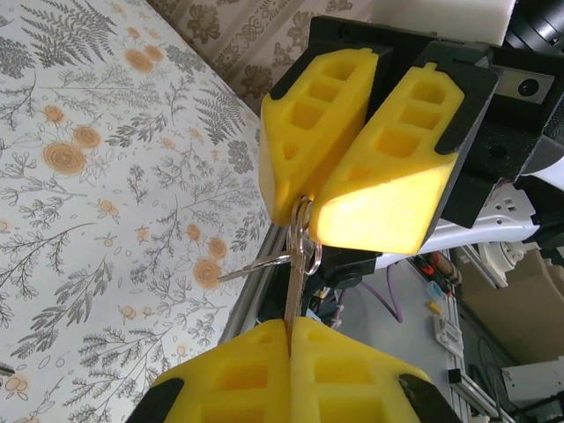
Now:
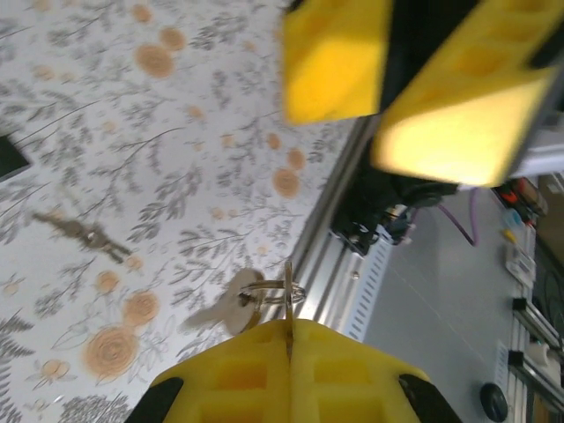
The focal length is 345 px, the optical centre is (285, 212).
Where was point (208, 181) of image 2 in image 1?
[120, 278]
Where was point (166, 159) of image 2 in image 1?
[70, 257]
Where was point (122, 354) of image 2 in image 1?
out of view
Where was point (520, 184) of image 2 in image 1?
[435, 257]
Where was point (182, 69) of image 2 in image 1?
[96, 165]
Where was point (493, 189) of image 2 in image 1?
[412, 263]
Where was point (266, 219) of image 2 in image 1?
[186, 315]
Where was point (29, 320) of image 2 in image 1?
out of view
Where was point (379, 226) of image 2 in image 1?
[308, 311]
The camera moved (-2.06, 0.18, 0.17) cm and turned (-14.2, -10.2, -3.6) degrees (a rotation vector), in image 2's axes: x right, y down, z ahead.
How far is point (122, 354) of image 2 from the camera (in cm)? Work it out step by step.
Match in image 1: out of view, so can't triangulate
Depth ≈ 29.2 cm
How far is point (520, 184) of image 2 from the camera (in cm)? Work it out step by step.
Match in image 1: (435, 257)
Lens distortion: small
Corrected for the turn = (435, 257) rotated by (14.2, 10.2, 3.6) degrees = (513, 183)
Disparity in x = 513 − 520 = -7 px, too small to triangulate
Depth ≈ 80.7 cm
